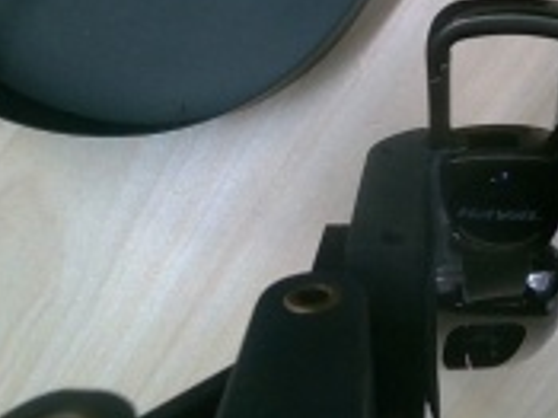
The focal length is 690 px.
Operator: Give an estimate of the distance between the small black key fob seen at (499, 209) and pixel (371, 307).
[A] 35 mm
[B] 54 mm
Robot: [A]
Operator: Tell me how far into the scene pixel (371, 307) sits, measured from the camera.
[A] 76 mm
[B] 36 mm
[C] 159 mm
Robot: [A]
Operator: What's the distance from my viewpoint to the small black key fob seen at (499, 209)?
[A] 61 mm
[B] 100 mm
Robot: [B]
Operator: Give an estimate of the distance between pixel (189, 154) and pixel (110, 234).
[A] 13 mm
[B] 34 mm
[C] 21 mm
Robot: [B]
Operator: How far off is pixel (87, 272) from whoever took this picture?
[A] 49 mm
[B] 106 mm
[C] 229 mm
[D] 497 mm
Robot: [C]
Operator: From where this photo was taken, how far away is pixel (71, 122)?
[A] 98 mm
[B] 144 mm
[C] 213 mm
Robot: [C]
